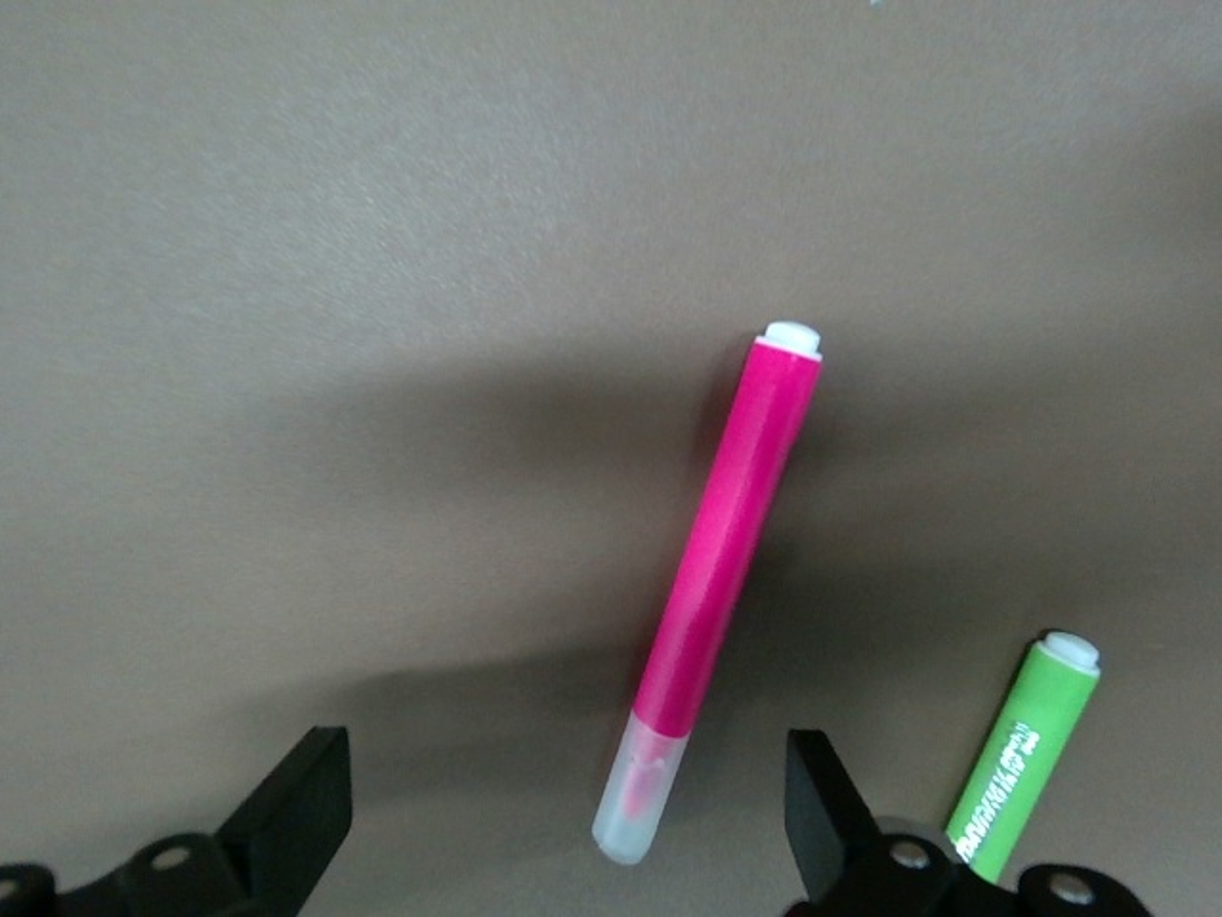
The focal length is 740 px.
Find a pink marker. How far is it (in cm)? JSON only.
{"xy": [726, 539], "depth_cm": 15.2}
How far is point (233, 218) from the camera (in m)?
0.141
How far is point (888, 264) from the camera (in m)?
0.158
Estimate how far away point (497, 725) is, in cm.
17.7
